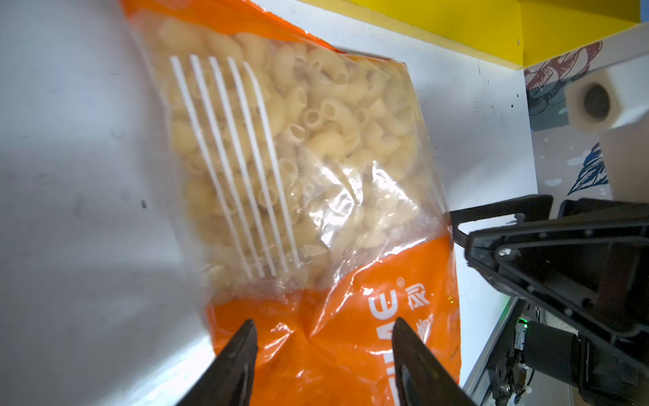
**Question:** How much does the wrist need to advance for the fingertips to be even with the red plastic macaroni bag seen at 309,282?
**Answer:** About 2.4 cm.

